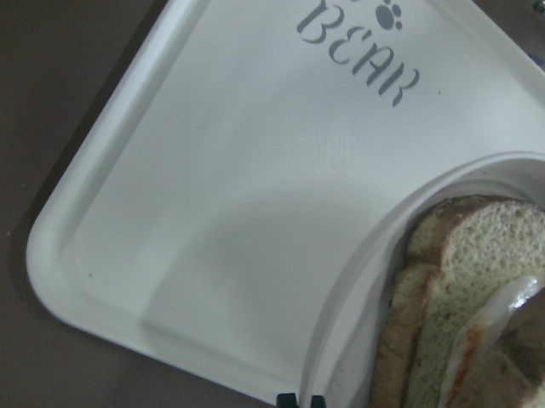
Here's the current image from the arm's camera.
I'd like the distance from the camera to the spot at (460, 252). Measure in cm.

That's 15.6 centimetres.

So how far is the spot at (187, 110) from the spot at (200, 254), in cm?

Looks like 7.9 centimetres.

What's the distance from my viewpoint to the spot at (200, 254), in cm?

About 21.7 centimetres from the camera.

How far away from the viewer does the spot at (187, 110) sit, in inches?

It's about 8.4 inches away.

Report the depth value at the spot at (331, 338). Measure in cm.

Somewhere near 16.5 centimetres.

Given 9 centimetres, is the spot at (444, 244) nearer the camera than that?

no

